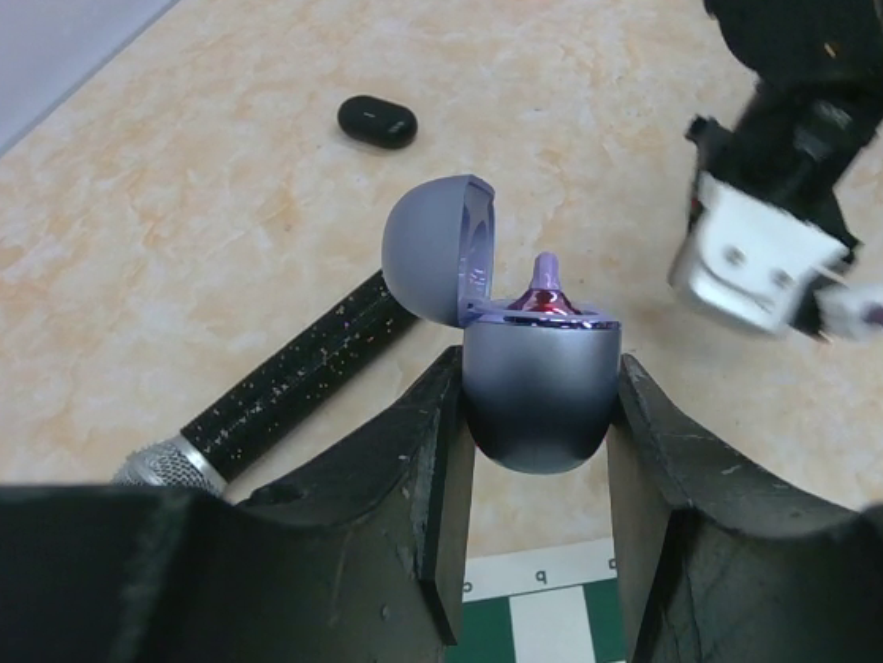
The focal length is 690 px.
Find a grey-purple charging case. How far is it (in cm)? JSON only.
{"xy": [538, 358], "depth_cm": 10.7}
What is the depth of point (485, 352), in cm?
11.0
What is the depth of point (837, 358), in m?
0.422
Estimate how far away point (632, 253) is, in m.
0.474
